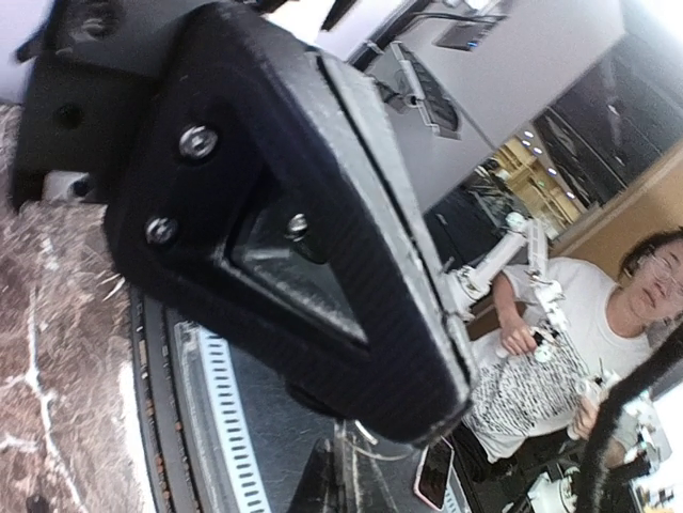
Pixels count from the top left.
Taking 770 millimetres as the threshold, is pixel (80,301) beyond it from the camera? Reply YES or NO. NO
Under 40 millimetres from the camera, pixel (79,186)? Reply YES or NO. NO
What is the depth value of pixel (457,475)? approx. 591 millimetres
